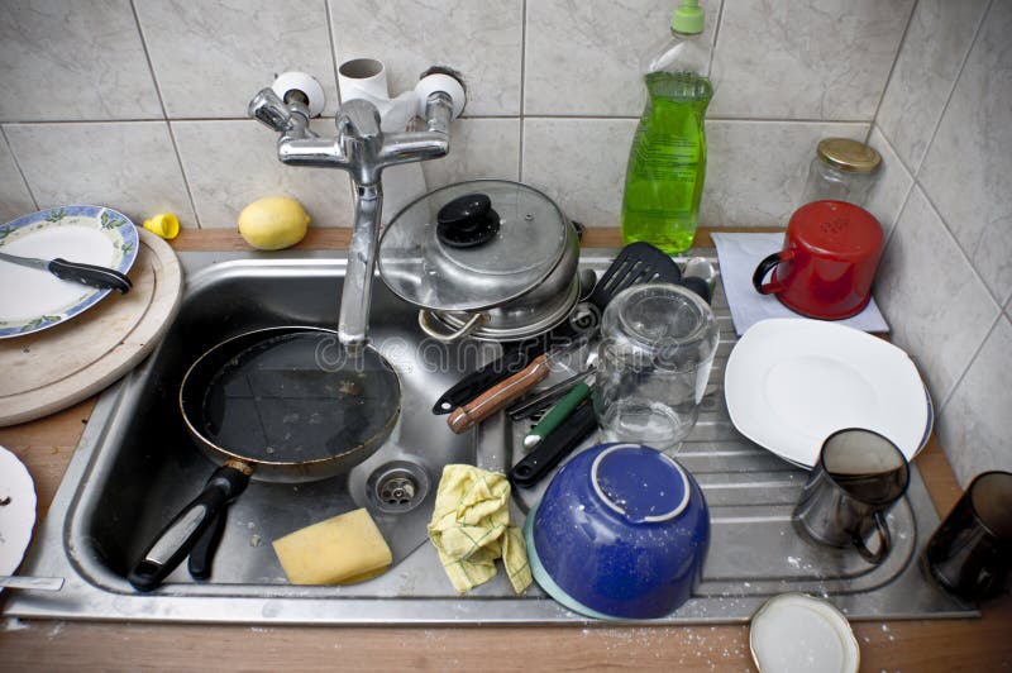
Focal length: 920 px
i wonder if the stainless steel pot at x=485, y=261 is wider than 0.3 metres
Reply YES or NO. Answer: NO
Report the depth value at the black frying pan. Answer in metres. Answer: It's roughly 1.004 metres from the lens.
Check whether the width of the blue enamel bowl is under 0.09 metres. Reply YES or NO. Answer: NO
